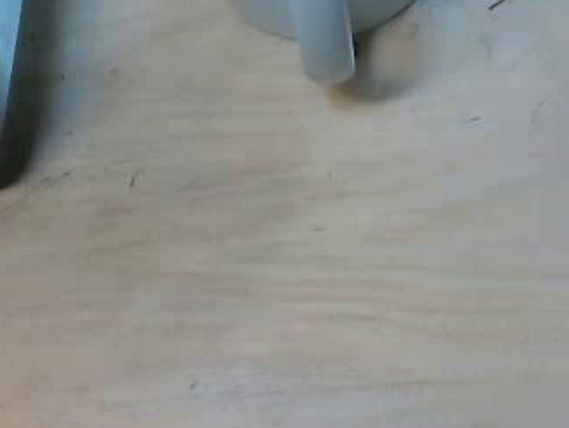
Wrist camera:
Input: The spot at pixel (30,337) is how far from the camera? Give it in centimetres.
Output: 33.7 cm
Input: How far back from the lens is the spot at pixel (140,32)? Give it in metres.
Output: 0.403 m
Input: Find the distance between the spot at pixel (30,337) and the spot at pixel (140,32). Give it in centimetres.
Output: 12.7 cm
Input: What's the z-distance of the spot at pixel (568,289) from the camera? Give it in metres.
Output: 0.310 m
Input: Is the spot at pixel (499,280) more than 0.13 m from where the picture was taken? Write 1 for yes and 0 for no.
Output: 1
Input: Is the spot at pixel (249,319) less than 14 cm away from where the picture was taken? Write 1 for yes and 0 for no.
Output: 0
